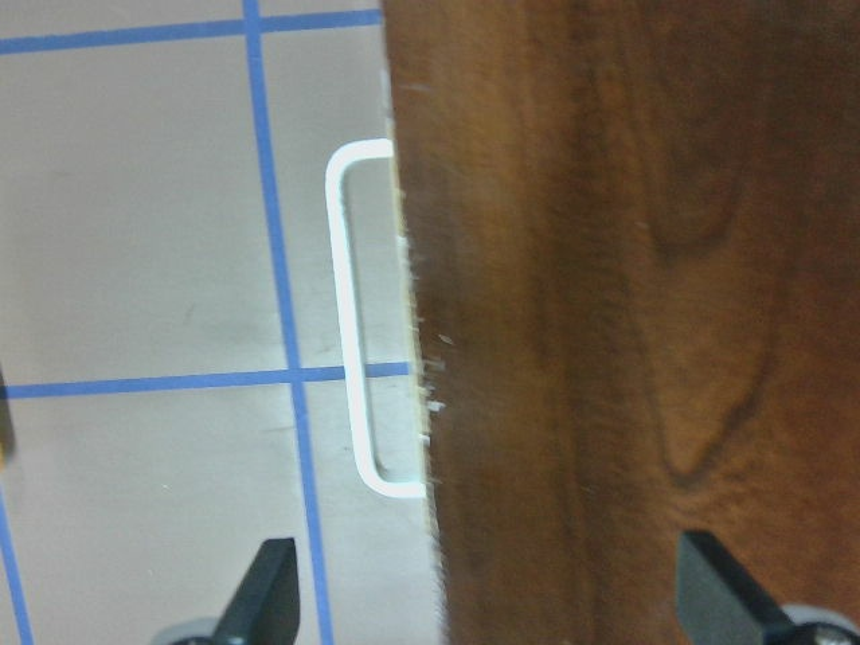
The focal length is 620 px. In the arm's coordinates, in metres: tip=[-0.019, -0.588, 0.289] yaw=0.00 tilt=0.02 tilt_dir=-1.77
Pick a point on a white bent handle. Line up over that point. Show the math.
White bent handle: at (374, 148)
Spot straight below the gripper: (468, 444)
Offset right in the image ≈ -0.053 m
Offset up in the image ≈ 0.142 m
Image right, in the arm's axes = (cos(yaw), sin(yaw)) = (cos(0.00), sin(0.00)) = (1.000, 0.000)
Image up, in the arm's axes = (-sin(yaw), cos(yaw)) = (0.000, 1.000)
Move = offset right × image right + offset up × image up = -0.053 × (1.000, 0.000) + 0.142 × (0.000, 1.000) = (-0.053, 0.142) m
Target = tip + move = (-0.019, -0.588) + (-0.053, 0.142) = (-0.072, -0.446) m
Length of the move = √((-0.053)² + 0.142²) = 0.152 m
Lined up before moving (within 0.02 m)? 0.152 ≥ 0.02, so no
